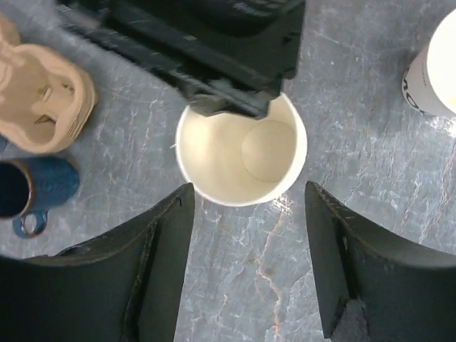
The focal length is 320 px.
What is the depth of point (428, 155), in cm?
33.1
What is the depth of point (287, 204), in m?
0.36
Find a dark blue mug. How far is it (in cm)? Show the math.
Position in the image: (17, 190)
Opposite edges: (34, 157), (34, 237)
Span in pixels = 237 - 157 = 80 px
Physical span ≈ 8.7 cm
Depth = focal length * physical span / span in pixels = 320 * 8.7 / 80 = 34.8 cm
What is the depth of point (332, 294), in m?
0.10
